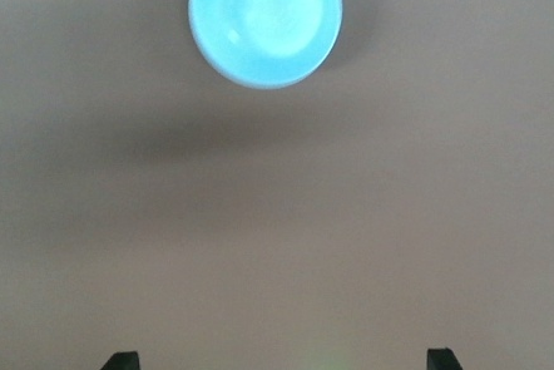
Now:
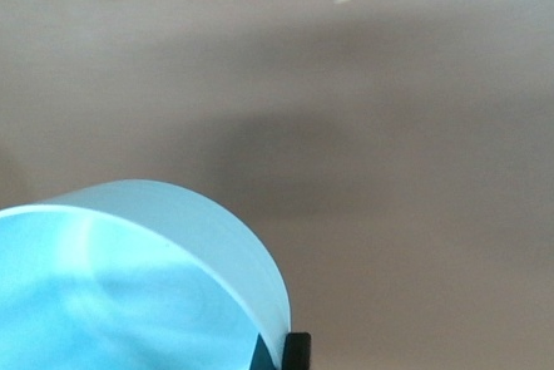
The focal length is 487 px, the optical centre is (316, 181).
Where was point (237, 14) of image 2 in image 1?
out of view
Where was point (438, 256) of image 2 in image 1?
[190, 63]
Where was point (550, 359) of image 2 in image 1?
[289, 134]
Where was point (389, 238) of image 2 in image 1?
[150, 54]
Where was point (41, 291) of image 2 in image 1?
out of view
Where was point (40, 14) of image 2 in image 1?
out of view
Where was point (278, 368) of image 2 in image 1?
on the gripper
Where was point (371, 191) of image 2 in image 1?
[127, 14]
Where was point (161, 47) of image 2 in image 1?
out of view
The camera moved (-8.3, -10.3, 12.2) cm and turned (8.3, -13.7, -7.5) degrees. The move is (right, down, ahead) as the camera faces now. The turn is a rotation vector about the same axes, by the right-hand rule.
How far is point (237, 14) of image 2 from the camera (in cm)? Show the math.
Match in image 1: out of view, so can't triangulate
Depth ≈ 33.2 cm
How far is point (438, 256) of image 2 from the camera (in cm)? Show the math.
Match in image 1: (190, 63)
Lens distortion: small
Without the rotation = (190, 63) rotated by (-8.3, 13.7, 7.5) degrees = (322, 131)
Disparity in y = 131 - 256 = -125 px
Pixels from centre = 131 - 181 = -50 px
Depth = (focal length · move down - pixels from centre · move ahead) / disparity = (487 · (-10.3) - (-50) · 12.2) / (-125) = (-5016.1 - (-610)) / (-125) = -4406.1 / (-125) = 35.2 cm
